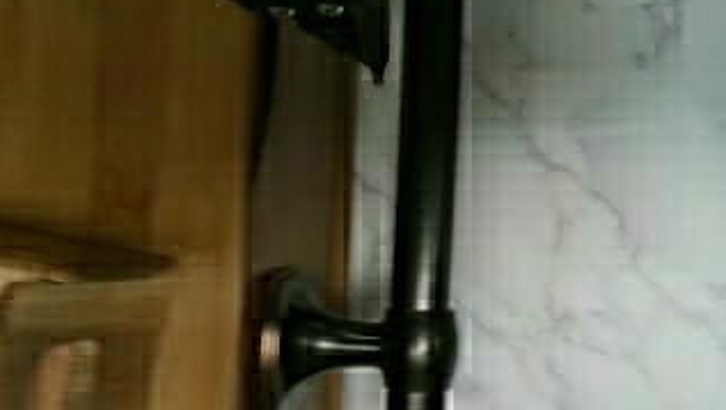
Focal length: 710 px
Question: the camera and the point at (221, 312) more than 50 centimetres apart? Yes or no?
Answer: no

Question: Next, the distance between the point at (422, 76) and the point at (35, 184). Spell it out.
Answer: thirteen centimetres

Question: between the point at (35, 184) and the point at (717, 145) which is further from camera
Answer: the point at (717, 145)

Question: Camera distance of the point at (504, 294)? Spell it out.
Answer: thirty-two centimetres

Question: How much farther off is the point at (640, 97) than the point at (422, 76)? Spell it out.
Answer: six centimetres

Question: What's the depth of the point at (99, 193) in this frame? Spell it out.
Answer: twenty-two centimetres

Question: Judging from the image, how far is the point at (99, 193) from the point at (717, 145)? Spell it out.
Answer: twenty-four centimetres

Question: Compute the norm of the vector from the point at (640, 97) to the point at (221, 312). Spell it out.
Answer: twenty centimetres

